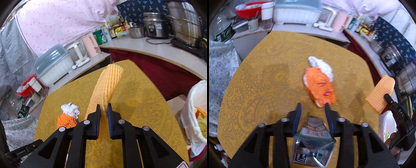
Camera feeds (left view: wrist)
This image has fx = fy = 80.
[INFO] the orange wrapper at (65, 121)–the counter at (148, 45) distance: 666 mm
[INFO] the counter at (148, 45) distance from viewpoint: 455 mm
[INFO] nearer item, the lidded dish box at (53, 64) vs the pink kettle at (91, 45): the lidded dish box
